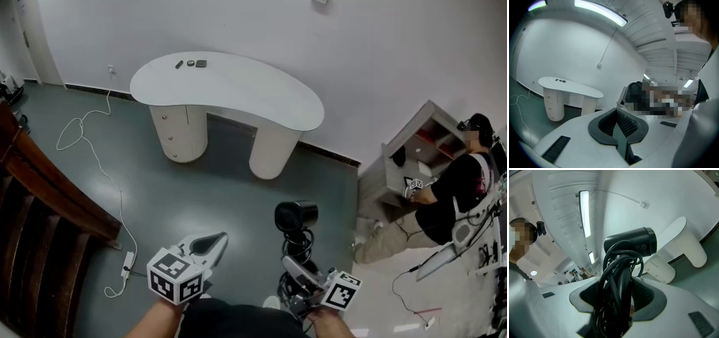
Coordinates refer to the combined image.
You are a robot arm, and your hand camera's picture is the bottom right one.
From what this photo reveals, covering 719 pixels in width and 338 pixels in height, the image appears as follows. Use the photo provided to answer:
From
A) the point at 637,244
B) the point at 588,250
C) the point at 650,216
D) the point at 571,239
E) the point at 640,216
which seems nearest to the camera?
the point at 637,244

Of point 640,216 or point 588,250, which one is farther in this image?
point 588,250

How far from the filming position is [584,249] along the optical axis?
2496 mm

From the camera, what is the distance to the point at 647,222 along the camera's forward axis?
0.96 meters

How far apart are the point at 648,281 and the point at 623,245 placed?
0.252 feet

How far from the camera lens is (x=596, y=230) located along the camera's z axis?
2.25 metres

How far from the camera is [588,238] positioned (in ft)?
7.35

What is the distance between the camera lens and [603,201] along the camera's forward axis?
47.75 inches

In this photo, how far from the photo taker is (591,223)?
1851 millimetres

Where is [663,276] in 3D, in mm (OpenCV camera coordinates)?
(893, 434, 884)

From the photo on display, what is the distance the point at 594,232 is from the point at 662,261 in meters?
2.41

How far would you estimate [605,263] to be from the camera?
0.369 feet

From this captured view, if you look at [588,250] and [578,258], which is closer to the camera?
[578,258]

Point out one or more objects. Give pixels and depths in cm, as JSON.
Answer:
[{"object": "hair dryer", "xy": [630, 242], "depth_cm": 11.3}]

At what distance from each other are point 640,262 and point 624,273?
0.140ft

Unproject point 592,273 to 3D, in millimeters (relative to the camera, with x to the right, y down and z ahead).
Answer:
(-1866, 1657, 4994)

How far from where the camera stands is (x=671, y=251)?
957mm

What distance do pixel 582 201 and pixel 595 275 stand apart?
5.52 m
